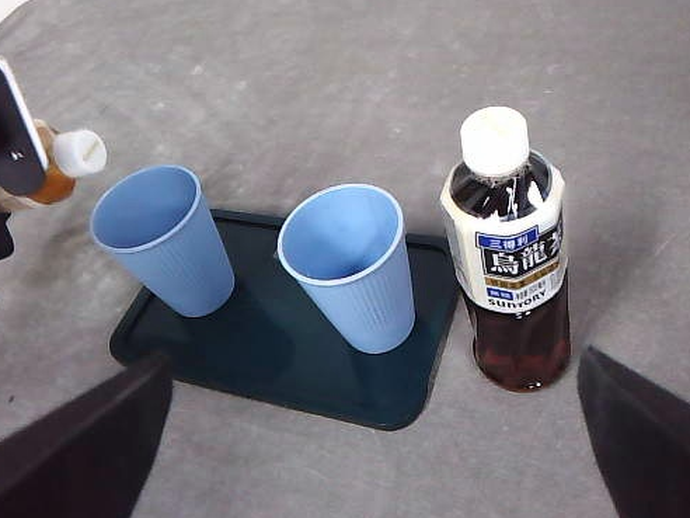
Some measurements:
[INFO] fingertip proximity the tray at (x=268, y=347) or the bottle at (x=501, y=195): the bottle
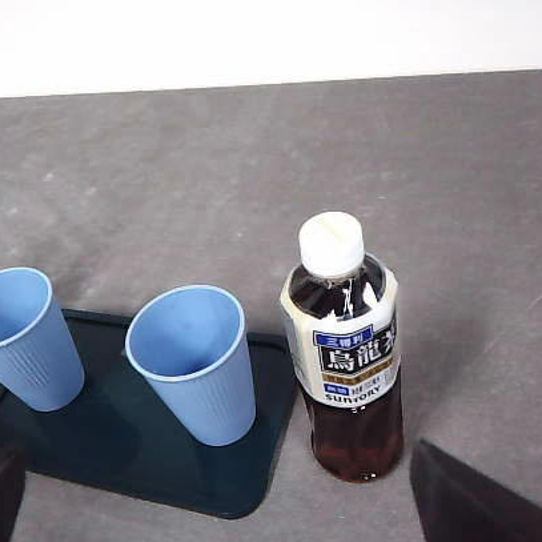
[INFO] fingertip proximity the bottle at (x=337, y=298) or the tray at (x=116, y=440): the bottle
